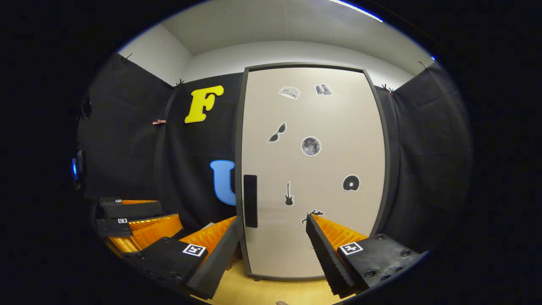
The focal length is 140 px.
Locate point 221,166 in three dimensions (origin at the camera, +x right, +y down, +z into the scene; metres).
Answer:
(-0.284, 0.069, 0.720)

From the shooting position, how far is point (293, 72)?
311 millimetres

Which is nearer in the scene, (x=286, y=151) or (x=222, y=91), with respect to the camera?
(x=286, y=151)

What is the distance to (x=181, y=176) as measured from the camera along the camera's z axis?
0.720 metres

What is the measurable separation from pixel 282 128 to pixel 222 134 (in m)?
0.554

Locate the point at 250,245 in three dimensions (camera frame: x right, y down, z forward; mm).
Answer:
(-61, 291, 302)

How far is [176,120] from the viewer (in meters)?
0.786

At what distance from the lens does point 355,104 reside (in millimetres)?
272

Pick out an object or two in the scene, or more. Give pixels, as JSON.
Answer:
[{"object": "counter", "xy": [271, 292]}]

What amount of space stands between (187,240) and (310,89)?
394 mm

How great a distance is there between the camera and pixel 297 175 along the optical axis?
29.7 cm

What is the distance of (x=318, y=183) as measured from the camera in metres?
0.286

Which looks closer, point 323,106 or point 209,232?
point 209,232

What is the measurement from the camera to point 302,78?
0.306 m

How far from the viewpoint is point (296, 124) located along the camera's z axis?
0.304m

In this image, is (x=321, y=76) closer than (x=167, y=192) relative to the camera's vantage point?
Yes

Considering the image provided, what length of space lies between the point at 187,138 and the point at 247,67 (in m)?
0.666

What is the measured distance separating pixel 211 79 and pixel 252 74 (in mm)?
790
